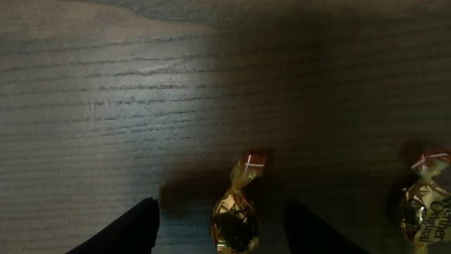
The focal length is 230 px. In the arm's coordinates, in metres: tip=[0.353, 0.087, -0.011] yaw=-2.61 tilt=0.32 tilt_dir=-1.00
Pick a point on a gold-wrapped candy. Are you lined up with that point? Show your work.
Gold-wrapped candy: at (234, 212)
Going straight down, the gripper lands at: (225, 200)
Offset right in the image: about 0.004 m
Offset up in the image: about 0.000 m
Image right, in the arm's axes = (cos(yaw), sin(yaw)) = (cos(-2.61), sin(-2.61)) = (-0.862, -0.507)
Image up, in the arm's axes = (-sin(yaw), cos(yaw)) = (0.507, -0.862)
Move = offset right * image right + offset up * image up = 0.004 * (-0.862, -0.507) + 0.000 * (0.507, -0.862) = (-0.003, -0.002) m
Target = tip + move = (0.353, 0.087) + (-0.003, -0.002) = (0.350, 0.085) m
Distance to move = sqrt((-0.003)^2 + (-0.002)^2) = 0.004 m
Lined up (within 0.02 m)? 0.004 < 0.02, so yes
